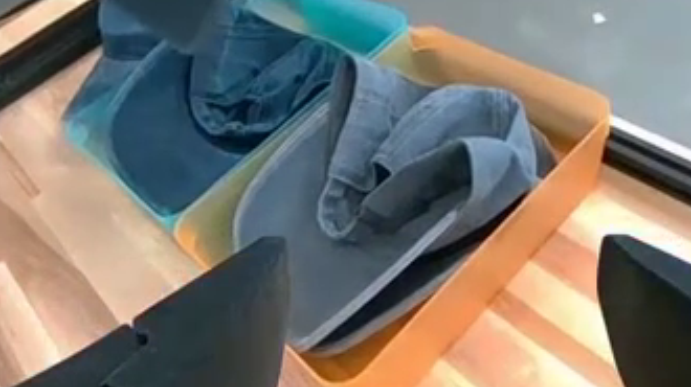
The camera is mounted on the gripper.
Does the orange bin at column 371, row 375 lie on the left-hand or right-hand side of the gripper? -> Left
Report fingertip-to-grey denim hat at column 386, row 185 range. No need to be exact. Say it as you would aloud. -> Thirty-three centimetres
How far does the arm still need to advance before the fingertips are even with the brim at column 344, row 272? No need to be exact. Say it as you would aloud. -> Twenty-eight centimetres
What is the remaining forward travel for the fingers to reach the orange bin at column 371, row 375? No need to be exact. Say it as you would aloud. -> Twenty-one centimetres
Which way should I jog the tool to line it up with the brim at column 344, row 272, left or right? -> Left
